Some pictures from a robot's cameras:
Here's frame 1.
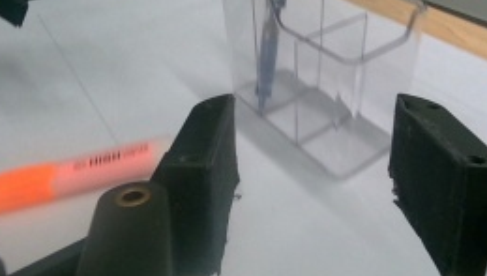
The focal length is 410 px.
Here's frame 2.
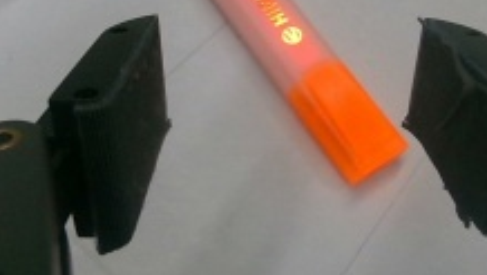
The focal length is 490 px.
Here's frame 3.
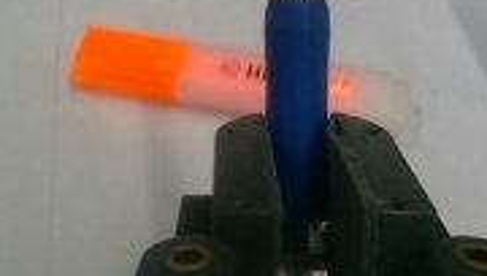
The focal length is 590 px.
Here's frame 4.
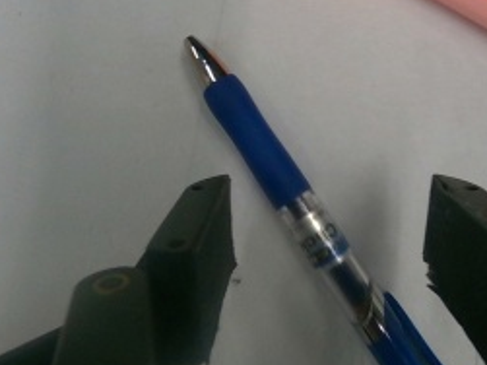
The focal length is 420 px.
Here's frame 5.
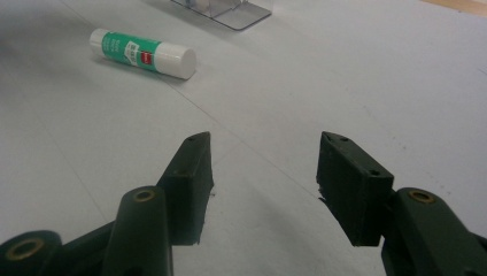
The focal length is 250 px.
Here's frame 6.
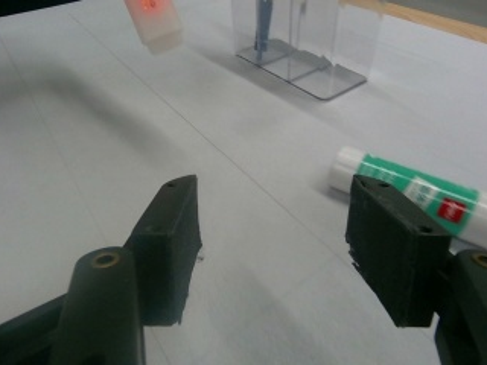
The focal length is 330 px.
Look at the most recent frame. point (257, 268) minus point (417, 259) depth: 3.9 inches
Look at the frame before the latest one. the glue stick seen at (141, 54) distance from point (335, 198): 7.5 inches
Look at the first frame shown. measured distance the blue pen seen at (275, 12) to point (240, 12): 1.6 inches
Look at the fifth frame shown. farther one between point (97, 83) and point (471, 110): point (97, 83)
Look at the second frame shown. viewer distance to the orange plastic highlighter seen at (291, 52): 6.8 inches
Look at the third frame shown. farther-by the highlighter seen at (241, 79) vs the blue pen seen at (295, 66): 4.8 inches
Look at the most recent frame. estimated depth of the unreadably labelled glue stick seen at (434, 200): 6.4 inches
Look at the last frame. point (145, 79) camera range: 12.4 inches
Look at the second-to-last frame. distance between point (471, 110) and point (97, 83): 11.8 inches
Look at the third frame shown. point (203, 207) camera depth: 3.4 inches
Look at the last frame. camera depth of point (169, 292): 2.9 inches
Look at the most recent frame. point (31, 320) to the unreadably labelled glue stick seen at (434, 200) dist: 6.6 inches
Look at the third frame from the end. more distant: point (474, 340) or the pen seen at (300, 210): the pen seen at (300, 210)
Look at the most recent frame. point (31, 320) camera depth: 2.4 inches
